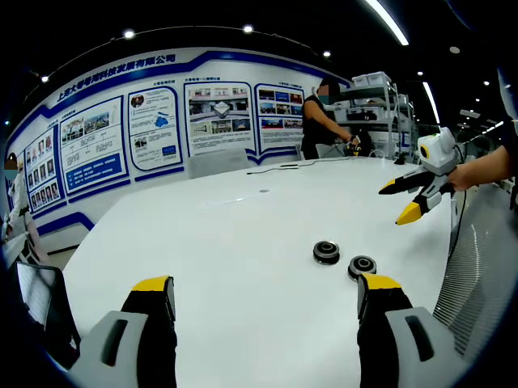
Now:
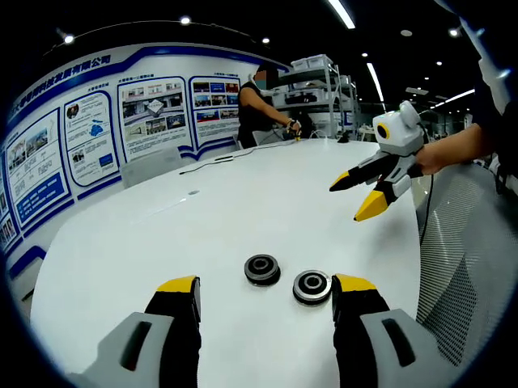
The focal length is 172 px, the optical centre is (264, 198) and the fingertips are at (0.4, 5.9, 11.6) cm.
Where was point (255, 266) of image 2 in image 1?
[323, 247]
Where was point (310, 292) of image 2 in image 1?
[362, 269]
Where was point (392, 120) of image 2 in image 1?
[432, 143]
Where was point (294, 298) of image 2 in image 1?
[348, 275]
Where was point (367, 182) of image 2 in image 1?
[409, 190]
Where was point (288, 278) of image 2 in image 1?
[345, 260]
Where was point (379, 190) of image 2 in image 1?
[416, 202]
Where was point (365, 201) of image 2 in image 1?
[405, 210]
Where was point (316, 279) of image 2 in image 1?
[366, 261]
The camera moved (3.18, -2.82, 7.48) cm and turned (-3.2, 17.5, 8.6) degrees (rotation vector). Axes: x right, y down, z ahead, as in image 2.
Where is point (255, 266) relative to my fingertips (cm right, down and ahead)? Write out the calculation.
In image 1: (323, 247)
Lens distortion: small
Corrected for the turn = (323, 247) rotated by (3.2, -17.5, -8.6) degrees = (273, 229)
Shift in y = 229 - 266 = -37 px
Pixels from centre = 229 - 198 = 31 px
Depth = (focal length * move down - pixels from centre * move ahead) / shift = (172 * (-2.82) - 31 * 7.48) / (-37) = (-485.04 - 231.88) / (-37) = -716.92 / (-37) = 19.4 cm
Right of the camera ≈ -1.0 cm
Down from the camera ≈ 8.2 cm
From the fingertips = (right, down, depth) - fingertips = (-1.0, 8.2, 19.4) - (0.4, 5.9, 11.6) = (-1.4, 2.3, 7.8) cm
If I closed now, would that point be between the fingertips? no
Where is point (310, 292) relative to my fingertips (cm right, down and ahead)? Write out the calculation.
In image 1: (362, 269)
Lens distortion: noticeable, but triangulation still works here
Corrected for the turn = (362, 269) rotated by (3.2, -17.5, -8.6) degrees = (307, 241)
Shift in y = 241 - 292 = -51 px
Pixels from centre = 241 - 198 = 43 px
Depth = (focal length * move down - pixels from centre * move ahead) / shift = (172 * (-2.82) - 43 * 7.48) / (-51) = (-485.04 - 321.64) / (-51) = -806.68 / (-51) = 15.8 cm
Right of the camera ≈ 4.9 cm
Down from the camera ≈ 10.0 cm
From the fingertips = (right, down, depth) - fingertips = (4.9, 10.0, 15.8) - (0.4, 5.9, 11.6) = (4.5, 4.1, 4.2) cm
If I closed now, would that point be between the fingertips? no
